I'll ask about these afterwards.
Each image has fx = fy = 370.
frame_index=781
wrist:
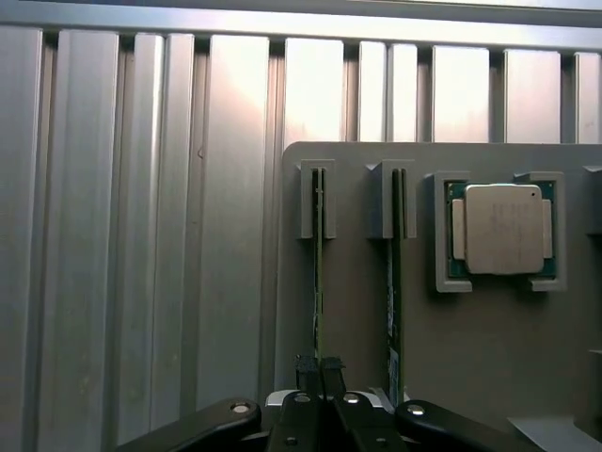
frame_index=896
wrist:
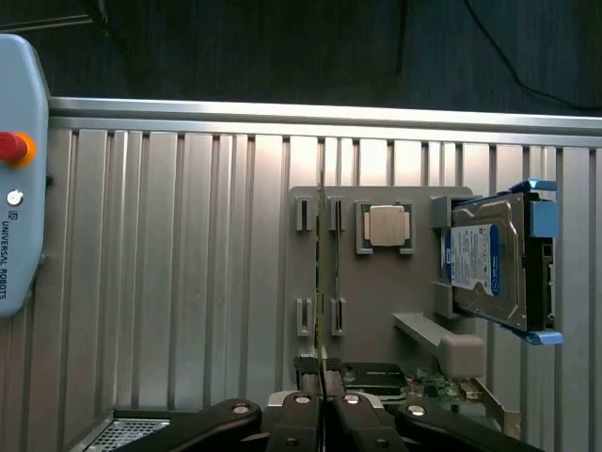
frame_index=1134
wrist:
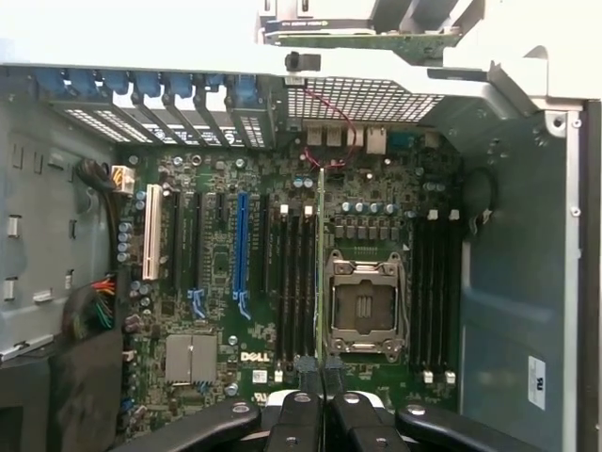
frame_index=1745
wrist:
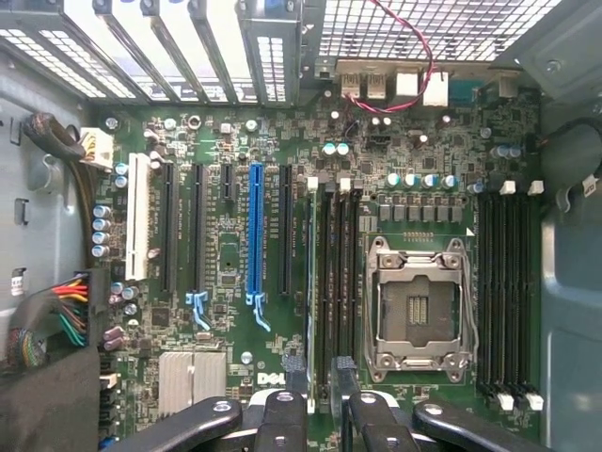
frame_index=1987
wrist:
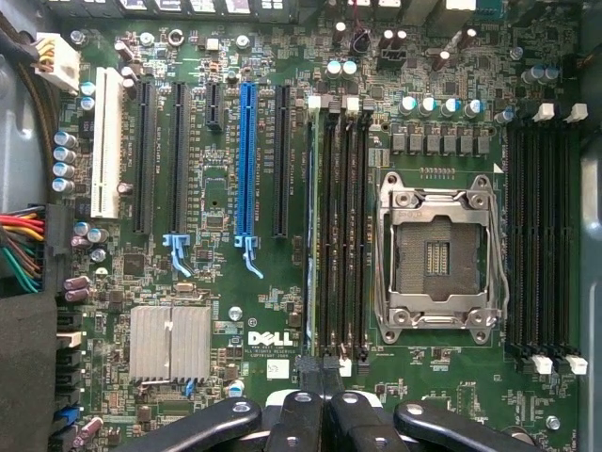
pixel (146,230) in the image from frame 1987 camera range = 21.6 cm
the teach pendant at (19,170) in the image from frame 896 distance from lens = 37.7 cm
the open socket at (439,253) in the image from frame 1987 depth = 22.6 cm
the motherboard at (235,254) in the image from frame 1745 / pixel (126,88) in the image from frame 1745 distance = 13.2 cm
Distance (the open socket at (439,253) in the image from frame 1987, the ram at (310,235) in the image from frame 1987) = 8.2 cm
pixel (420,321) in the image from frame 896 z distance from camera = 38.2 cm
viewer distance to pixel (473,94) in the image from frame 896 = 130.6 cm
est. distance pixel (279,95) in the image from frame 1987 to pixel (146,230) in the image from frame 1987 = 11.1 cm
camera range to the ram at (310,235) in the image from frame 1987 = 20.9 cm
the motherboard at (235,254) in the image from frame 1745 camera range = 26.6 cm
